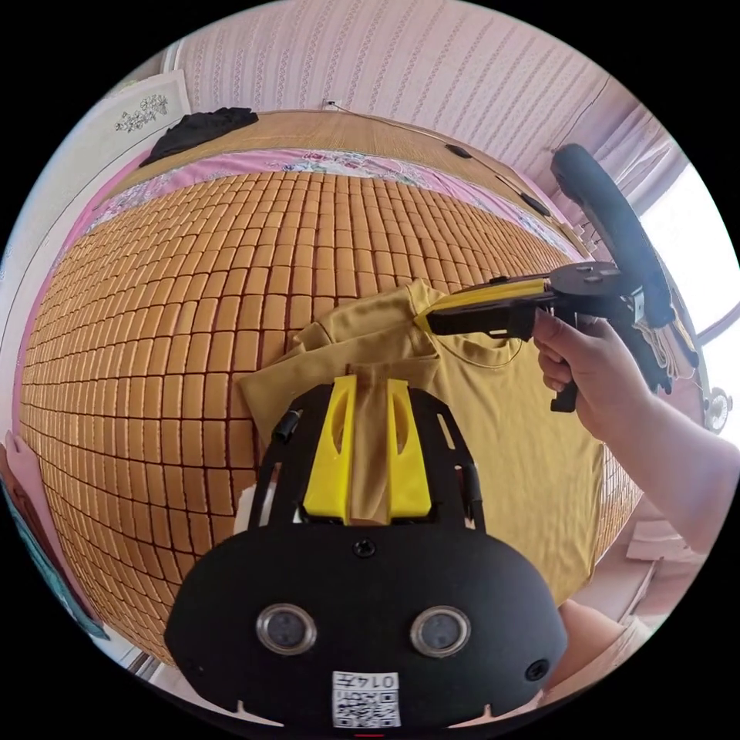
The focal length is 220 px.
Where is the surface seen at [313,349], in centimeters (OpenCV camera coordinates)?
(-5.5, -2.6, 19.8)

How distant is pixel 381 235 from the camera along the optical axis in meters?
0.277

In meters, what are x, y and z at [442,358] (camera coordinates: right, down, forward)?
(0.079, -0.022, 0.235)

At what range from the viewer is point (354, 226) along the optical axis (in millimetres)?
272

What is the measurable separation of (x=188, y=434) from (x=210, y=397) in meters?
0.041

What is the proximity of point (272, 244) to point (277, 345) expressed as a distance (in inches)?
5.86

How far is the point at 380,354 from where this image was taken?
20.9cm

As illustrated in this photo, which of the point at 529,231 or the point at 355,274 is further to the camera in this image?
the point at 529,231

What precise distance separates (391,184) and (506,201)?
0.494 metres

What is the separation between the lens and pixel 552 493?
8.61 inches

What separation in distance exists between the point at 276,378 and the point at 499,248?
0.477 meters

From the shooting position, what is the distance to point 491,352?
254 mm

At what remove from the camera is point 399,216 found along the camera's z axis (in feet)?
1.002

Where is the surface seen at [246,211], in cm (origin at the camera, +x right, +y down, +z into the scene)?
(-19.3, -25.4, 24.0)

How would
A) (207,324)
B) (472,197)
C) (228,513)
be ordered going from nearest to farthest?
(228,513), (207,324), (472,197)

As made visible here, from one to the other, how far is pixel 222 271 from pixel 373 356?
209 millimetres

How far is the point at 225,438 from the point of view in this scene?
0.159 metres

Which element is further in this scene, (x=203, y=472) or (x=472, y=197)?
(x=472, y=197)

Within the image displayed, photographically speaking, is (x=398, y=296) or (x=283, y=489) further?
(x=398, y=296)

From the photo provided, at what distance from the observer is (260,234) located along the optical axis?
23.1 centimetres

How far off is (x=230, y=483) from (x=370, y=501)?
124 mm

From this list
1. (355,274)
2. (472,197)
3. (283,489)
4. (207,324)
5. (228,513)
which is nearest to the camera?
(283,489)

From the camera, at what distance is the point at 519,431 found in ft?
0.772
